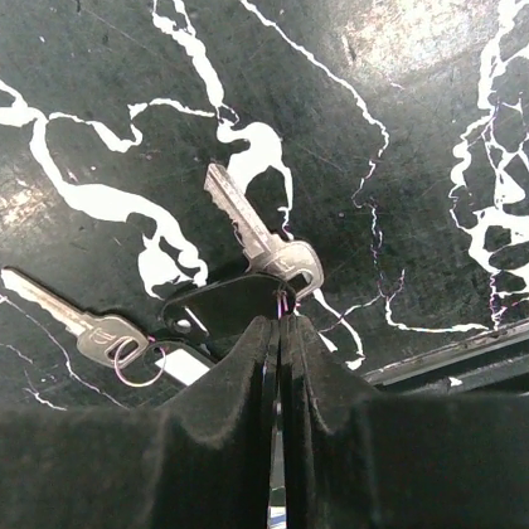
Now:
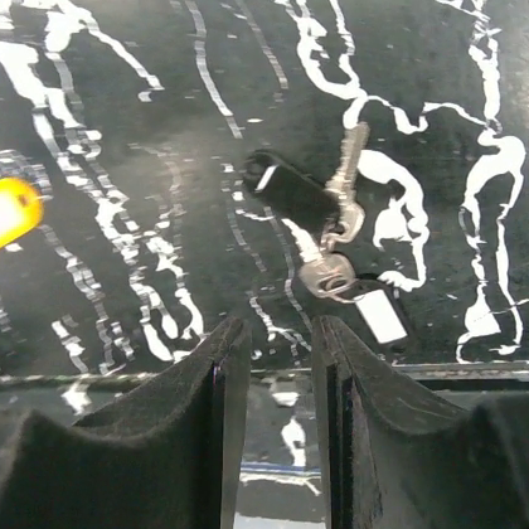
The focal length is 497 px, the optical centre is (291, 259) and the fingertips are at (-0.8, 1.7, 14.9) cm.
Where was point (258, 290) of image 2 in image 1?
[38, 383]
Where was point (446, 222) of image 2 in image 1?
[222, 247]
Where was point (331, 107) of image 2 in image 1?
[8, 141]
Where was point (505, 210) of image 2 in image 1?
[287, 215]
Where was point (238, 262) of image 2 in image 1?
out of view
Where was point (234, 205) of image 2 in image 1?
out of view
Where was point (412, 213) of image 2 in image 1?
[177, 247]
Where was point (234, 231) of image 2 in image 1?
out of view
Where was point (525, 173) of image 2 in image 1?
[291, 164]
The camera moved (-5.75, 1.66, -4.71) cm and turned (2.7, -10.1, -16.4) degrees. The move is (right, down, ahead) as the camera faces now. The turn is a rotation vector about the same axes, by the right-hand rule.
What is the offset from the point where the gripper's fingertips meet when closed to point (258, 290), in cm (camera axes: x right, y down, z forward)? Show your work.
Same point in image 1: (38, 383)
Lens distortion: small
Without the rotation = (38, 383) rotated by (-2.7, 10.1, 16.4) degrees = (112, 338)
Disparity in x = 112 - 258 = -146 px
Pixels from centre = 112 - 291 = -179 px
Depth = (focal length × move right - pixels from centre × move ahead) / disparity = (497 × (-5.75) - (-179) × (-4.71)) / (-146) = (-2857.75 - 843.09) / (-146) = -3700.84 / (-146) = 25.3 cm
Right of the camera = (x - centre x) × depth / focal length = (258 - 291) × 25.3 / 497 = -1.7 cm
Down from the camera = (y - centre y) × depth / focal length = (290 - 259) × 25.3 / 497 = 1.6 cm
Offset = (right, down, depth) - fingertips = (-1.7, 1.6, 25.3) - (-0.8, 1.7, 14.9) = (-0.9, -0.1, 10.4) cm
Between the fingers? no
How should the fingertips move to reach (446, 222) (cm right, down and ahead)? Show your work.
Same point in image 1: (222, 247)
Lens distortion: small
Without the rotation = (222, 247) rotated by (-2.7, 10.1, 16.4) degrees = (312, 264)
Disparity in x = 312 - 446 = -134 px
Pixels from centre = 312 - 291 = 21 px
Depth = (focal length × move right - pixels from centre × move ahead) / disparity = (497 × (-5.75) - 21 × (-4.71)) / (-134) = (-2857.75 - (-98.91)) / (-134) = -2758.84 / (-134) = 20.6 cm
Right of the camera = (x - centre x) × depth / focal length = (446 - 291) × 20.6 / 497 = 6.4 cm
Down from the camera = (y - centre y) × depth / focal length = (222 - 259) × 20.6 / 497 = -1.5 cm
Offset = (right, down, depth) - fingertips = (6.4, -1.5, 20.6) - (-0.8, 1.7, 14.9) = (7.2, -3.2, 5.7) cm
Between the fingers? no
